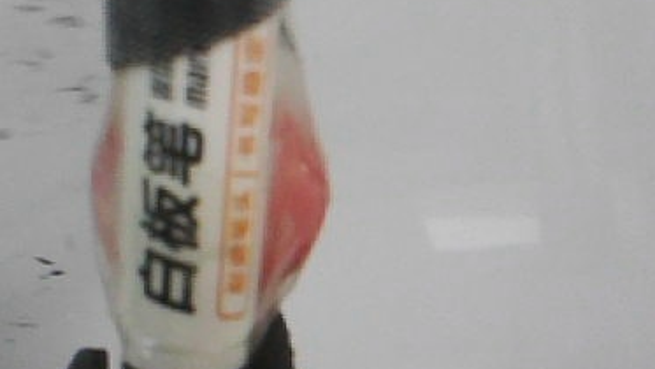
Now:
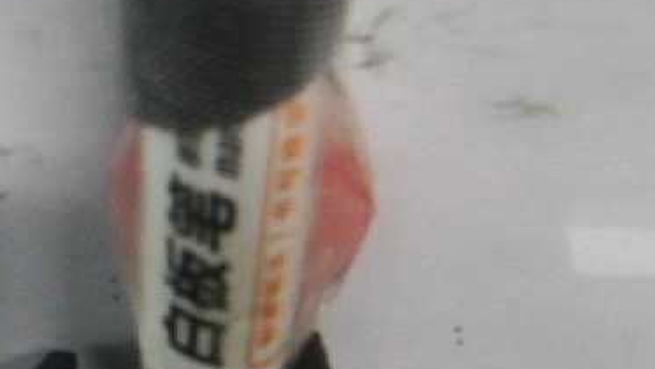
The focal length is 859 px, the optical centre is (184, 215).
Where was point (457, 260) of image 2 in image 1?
hidden
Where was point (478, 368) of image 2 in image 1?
hidden
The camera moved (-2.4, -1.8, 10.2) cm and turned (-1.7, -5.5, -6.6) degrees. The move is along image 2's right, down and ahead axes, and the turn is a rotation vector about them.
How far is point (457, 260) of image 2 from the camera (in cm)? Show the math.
In image 1: hidden, so can't triangulate
Depth ≈ 11.3 cm
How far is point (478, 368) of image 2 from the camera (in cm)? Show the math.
In image 1: hidden, so can't triangulate
Depth ≈ 12.4 cm
